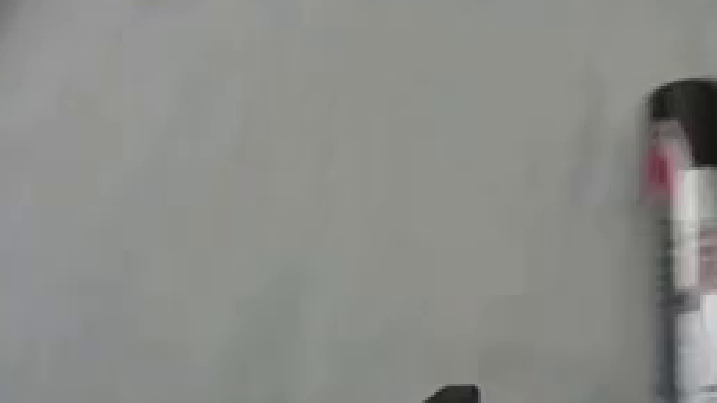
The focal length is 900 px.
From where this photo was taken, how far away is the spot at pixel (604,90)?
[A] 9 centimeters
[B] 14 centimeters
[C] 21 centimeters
B
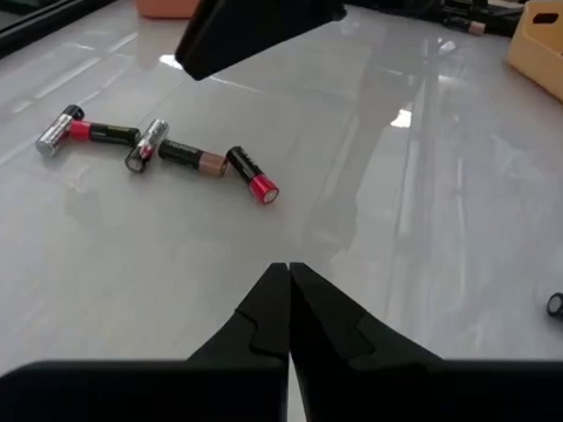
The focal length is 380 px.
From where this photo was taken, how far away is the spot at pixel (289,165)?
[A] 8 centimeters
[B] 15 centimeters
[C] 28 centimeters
C
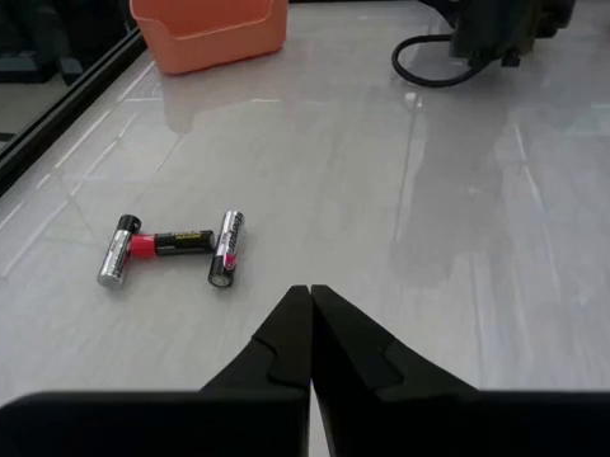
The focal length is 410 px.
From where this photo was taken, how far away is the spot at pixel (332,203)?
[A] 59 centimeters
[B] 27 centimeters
B
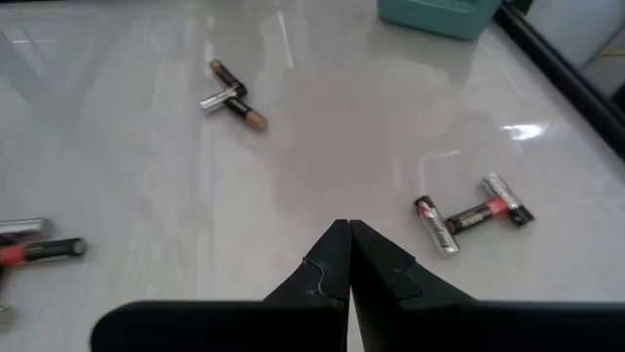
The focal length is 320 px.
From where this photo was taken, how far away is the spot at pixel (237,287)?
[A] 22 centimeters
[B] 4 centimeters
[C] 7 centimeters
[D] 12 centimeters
A
